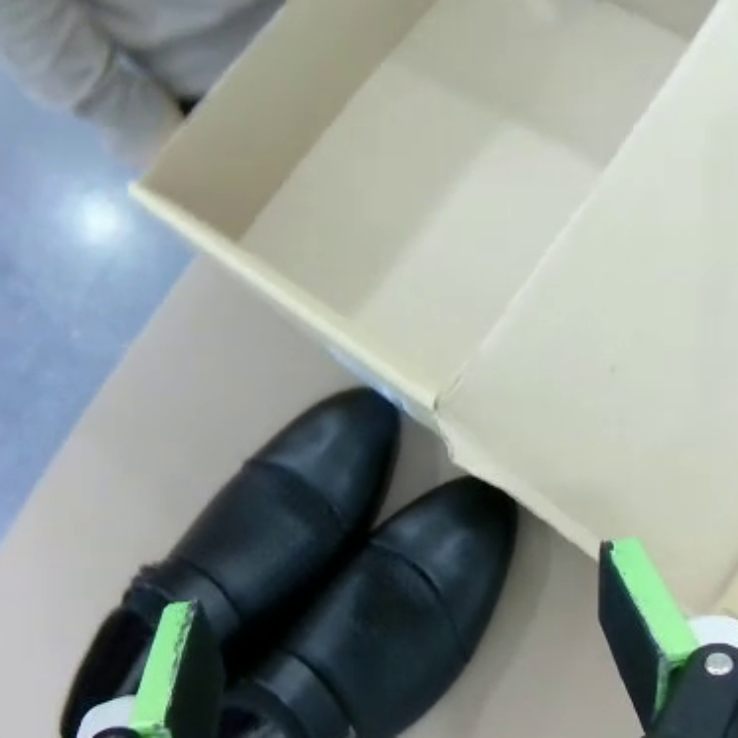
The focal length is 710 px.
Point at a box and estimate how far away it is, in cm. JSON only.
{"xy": [715, 279], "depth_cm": 32.8}
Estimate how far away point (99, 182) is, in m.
1.642
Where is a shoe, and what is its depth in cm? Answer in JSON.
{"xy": [298, 506], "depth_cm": 38.7}
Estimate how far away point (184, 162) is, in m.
0.388
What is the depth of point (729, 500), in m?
0.351
